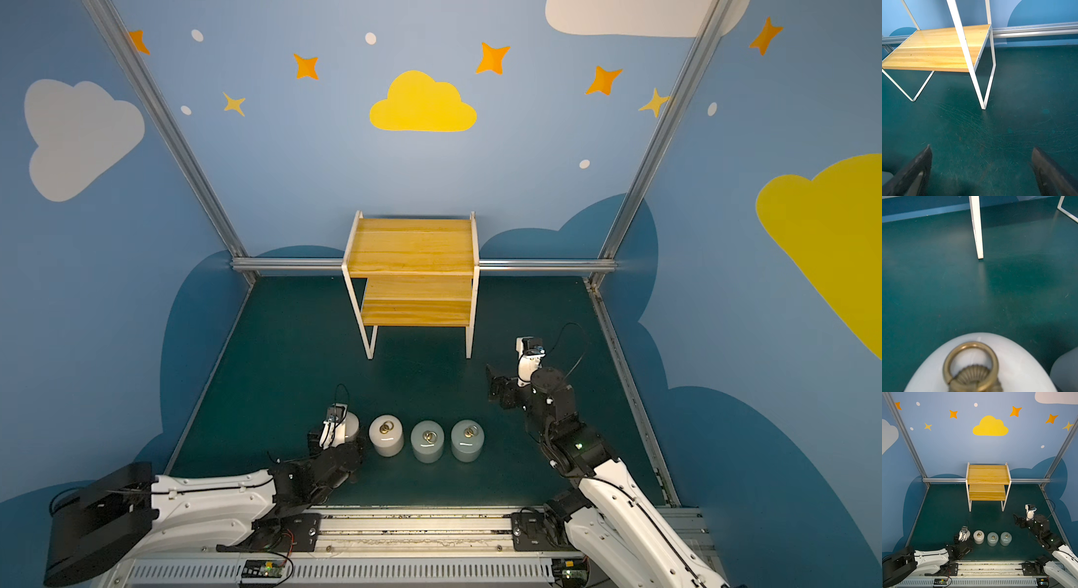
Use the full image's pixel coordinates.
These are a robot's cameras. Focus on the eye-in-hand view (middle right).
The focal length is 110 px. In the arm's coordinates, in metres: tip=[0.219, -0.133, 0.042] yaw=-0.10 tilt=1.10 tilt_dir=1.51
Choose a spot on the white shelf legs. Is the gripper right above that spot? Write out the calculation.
White shelf legs: pixel (977, 229)
Where the gripper would land: (981, 364)
Offset right in the image ≈ -0.005 m
Offset up in the image ≈ 0.200 m
Image right, in the arm's axes = (cos(yaw), sin(yaw)) = (cos(-0.10), sin(-0.10)) = (0.995, -0.100)
Image up, in the arm's axes = (-sin(yaw), cos(yaw)) = (0.100, 0.995)
Move = offset right · image right + offset up · image up = -0.005 · (0.995, -0.100) + 0.200 · (0.100, 0.995) = (0.015, 0.200) m
Target = tip + move = (0.219, -0.133) + (0.015, 0.200) = (0.234, 0.067) m
Distance to move = √(0.015² + 0.200²) = 0.201 m
Lined up (within 0.02 m)? 0.201 ≥ 0.02, so no
